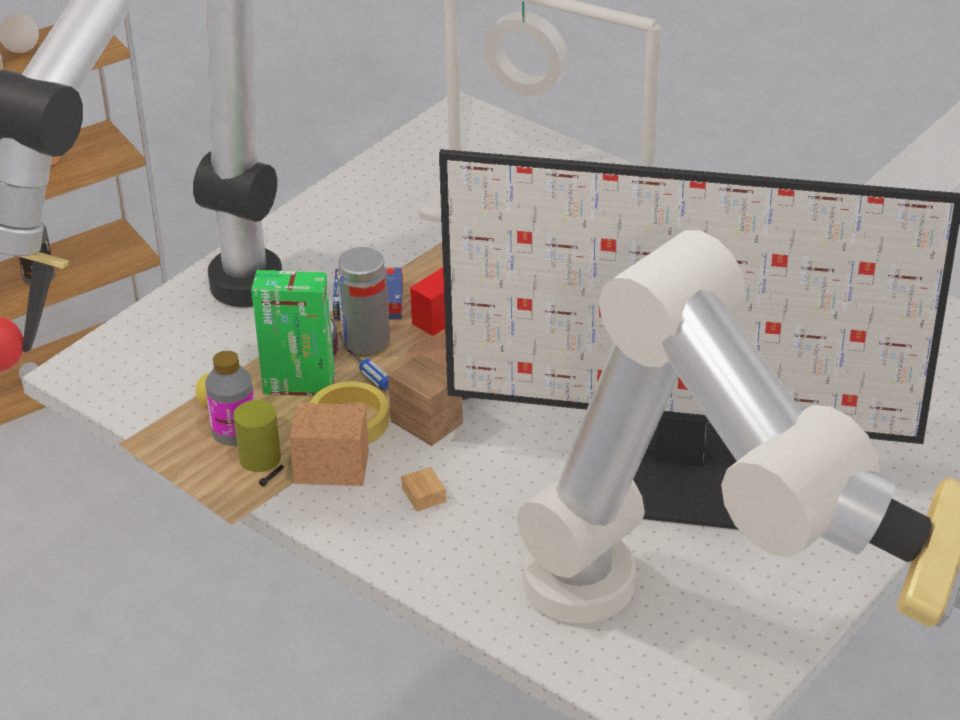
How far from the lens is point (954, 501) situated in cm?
171.6

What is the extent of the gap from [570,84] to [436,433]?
2.34 meters

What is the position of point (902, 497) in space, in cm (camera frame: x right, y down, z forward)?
(48.3, 15.7, 229.1)

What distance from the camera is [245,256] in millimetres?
2557

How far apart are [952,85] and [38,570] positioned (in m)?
2.37

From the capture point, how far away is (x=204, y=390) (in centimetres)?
240.6

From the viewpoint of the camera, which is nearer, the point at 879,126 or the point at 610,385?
the point at 610,385

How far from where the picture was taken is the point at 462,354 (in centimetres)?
226.8

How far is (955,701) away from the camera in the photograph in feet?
10.30

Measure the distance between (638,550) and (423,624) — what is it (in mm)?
256

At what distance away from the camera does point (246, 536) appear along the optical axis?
3.45 m

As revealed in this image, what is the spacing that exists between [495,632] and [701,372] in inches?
19.84

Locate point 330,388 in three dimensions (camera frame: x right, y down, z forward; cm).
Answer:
(-18.1, 3.4, 242.0)

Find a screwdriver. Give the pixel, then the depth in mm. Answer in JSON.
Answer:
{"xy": [372, 372], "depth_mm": 2452}

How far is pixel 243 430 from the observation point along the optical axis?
2.31m

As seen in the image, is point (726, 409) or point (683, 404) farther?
point (683, 404)

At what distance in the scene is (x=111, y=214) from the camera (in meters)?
4.21

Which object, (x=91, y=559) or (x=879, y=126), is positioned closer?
(x=91, y=559)
